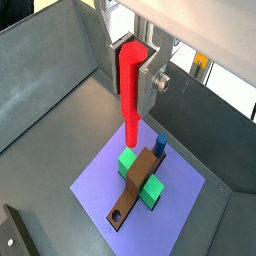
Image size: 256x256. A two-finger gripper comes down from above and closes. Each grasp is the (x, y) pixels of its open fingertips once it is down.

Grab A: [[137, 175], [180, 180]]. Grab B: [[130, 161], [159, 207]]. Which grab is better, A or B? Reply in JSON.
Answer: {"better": "B", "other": "finger_hits_object"}

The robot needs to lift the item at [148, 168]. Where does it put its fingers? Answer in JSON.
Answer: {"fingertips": [[121, 176], [140, 199]]}

